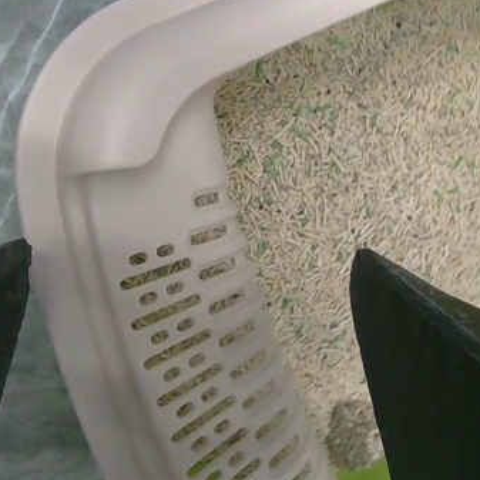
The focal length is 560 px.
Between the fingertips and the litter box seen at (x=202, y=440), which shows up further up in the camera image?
the fingertips
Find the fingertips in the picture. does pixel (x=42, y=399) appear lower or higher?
lower
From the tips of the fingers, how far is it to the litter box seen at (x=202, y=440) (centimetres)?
7.3 centimetres
